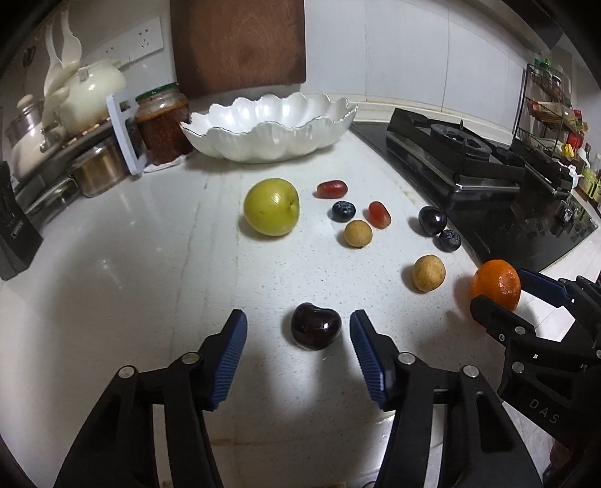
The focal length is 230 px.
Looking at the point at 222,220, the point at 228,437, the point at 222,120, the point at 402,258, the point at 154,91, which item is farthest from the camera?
the point at 222,120

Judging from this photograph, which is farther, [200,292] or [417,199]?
[417,199]

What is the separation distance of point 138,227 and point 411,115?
1.490 feet

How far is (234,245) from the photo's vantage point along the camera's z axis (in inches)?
7.70

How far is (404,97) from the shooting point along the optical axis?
17.63 inches

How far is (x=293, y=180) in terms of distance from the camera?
0.873 ft

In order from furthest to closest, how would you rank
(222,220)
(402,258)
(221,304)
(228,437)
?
(222,220)
(402,258)
(221,304)
(228,437)

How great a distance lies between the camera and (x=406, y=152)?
1.053ft

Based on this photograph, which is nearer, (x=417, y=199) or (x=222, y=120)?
(x=417, y=199)

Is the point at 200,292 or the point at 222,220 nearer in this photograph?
the point at 200,292

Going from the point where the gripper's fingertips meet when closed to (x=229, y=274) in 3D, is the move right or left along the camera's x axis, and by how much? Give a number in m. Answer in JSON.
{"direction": "left", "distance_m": 0.052}

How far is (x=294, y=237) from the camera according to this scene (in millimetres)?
198

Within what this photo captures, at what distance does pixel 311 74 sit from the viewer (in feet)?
1.292

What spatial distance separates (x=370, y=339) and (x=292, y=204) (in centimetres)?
12.4

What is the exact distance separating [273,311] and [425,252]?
13.7cm

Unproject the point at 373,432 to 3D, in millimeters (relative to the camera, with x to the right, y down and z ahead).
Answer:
(41, 97, 94)

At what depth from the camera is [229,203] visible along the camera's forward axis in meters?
0.241

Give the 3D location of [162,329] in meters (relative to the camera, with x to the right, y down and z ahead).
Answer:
(-0.098, 0.054, 0.141)

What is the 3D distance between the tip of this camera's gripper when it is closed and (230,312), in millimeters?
51

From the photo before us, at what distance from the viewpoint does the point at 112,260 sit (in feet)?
0.630

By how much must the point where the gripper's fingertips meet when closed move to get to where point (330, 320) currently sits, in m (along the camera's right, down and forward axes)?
(0.018, 0.001, -0.009)

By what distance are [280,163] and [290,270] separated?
0.190 m

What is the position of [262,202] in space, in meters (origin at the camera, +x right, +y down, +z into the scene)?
(-0.027, -0.040, 0.170)

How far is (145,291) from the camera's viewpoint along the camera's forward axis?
164mm

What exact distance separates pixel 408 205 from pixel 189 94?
1.510 ft

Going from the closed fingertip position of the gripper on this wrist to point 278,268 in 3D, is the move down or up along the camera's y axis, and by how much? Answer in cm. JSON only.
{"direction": "up", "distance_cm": 2.5}

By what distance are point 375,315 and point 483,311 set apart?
0.246 feet
